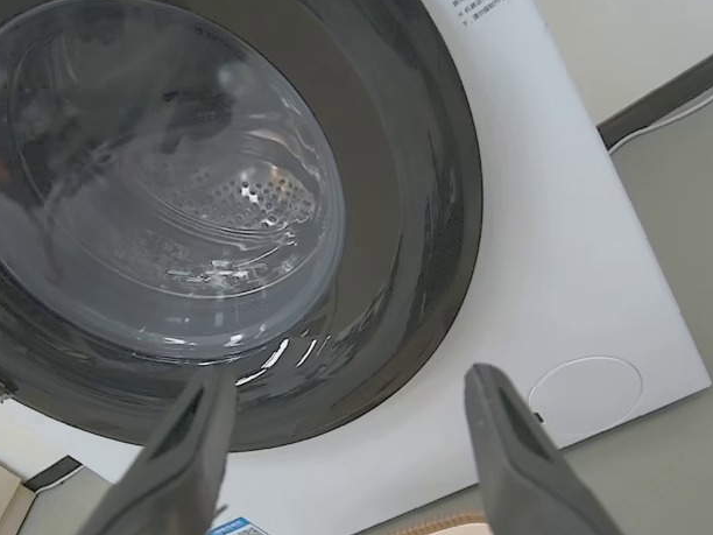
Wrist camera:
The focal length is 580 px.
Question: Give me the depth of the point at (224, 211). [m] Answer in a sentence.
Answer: It's 0.520 meters away.

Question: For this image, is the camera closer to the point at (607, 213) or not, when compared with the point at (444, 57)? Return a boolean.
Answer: False

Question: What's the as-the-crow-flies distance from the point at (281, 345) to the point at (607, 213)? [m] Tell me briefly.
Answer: Estimated: 0.300 meters.

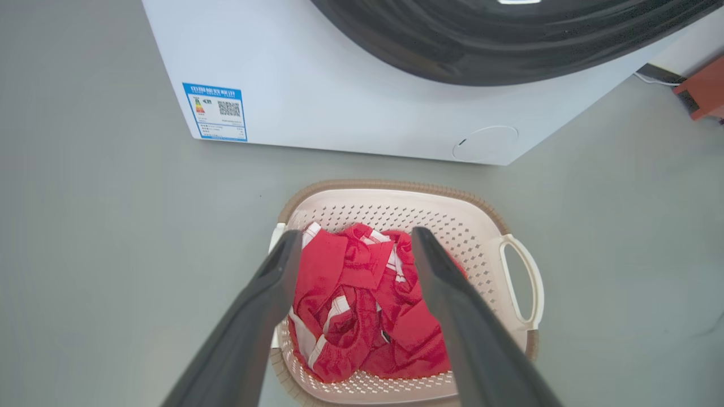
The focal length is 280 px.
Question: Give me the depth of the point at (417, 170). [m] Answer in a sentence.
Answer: It's 0.577 meters away.

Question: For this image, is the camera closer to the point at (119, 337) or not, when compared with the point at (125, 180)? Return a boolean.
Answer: True

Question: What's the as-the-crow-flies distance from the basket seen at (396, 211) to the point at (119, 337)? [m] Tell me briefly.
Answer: Estimated: 0.393 meters.

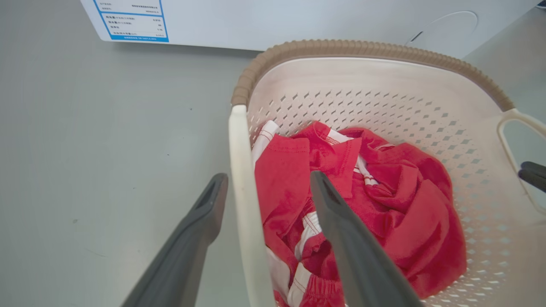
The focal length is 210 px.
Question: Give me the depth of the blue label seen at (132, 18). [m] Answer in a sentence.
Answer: It's 0.241 meters away.

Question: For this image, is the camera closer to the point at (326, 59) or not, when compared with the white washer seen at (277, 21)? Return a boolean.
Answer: True

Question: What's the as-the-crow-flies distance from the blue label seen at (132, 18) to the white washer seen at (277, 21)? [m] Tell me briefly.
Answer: Estimated: 0.178 meters.

